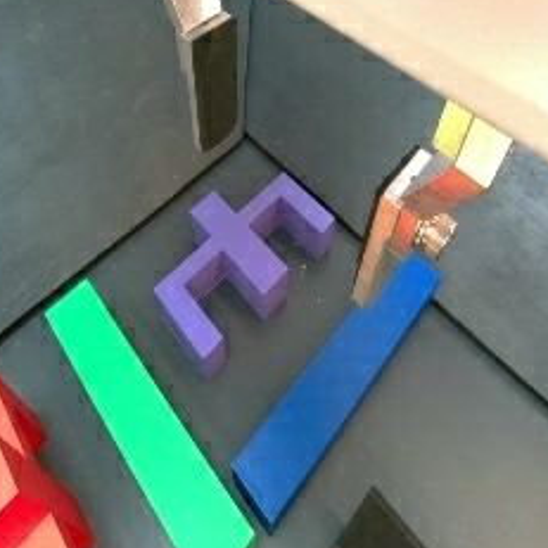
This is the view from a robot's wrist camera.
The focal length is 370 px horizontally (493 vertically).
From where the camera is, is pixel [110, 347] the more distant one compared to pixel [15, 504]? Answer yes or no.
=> Yes.
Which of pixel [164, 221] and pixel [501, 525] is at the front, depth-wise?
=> Pixel [501, 525].
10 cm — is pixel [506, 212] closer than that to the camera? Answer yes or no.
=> No.
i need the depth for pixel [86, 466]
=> 26.6 cm.
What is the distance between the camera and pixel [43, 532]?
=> 18.6 cm.
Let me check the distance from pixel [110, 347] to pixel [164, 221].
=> 13.4 cm.
